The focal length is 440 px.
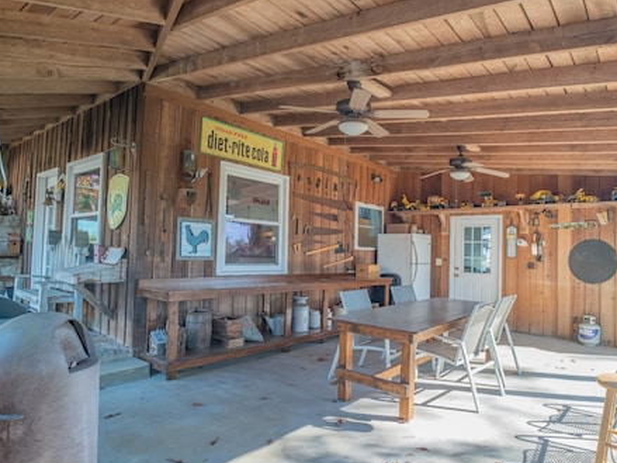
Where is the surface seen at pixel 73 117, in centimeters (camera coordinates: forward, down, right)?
(619, -149, -304)

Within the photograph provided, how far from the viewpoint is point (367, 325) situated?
3643 millimetres

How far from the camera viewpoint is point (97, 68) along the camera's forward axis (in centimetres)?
424

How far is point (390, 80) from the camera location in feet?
13.6

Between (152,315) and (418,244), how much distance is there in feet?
15.0

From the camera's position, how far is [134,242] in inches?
188

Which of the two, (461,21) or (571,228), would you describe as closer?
(461,21)

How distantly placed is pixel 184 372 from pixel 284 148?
321 centimetres

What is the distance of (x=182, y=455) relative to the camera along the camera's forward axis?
9.34 ft

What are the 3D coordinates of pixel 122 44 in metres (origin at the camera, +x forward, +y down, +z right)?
(3.72, -1.49, -1.46)

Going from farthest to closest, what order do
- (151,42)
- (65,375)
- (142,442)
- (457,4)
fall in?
(151,42)
(142,442)
(457,4)
(65,375)

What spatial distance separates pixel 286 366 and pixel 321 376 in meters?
0.55

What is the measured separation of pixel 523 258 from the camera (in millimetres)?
6976

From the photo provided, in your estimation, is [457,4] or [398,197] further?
[398,197]

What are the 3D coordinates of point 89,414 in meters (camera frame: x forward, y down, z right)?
(1.89, 0.75, -0.89)

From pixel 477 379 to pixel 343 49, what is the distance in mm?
3464

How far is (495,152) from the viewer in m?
5.93

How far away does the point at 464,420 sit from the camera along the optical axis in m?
3.32

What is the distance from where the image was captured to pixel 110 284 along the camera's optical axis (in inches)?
203

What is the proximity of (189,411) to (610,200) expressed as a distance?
20.8 feet

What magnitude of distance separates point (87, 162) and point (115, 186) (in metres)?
0.95

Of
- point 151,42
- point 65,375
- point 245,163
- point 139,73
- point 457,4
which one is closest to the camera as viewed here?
point 65,375

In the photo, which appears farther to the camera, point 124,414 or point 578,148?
point 578,148
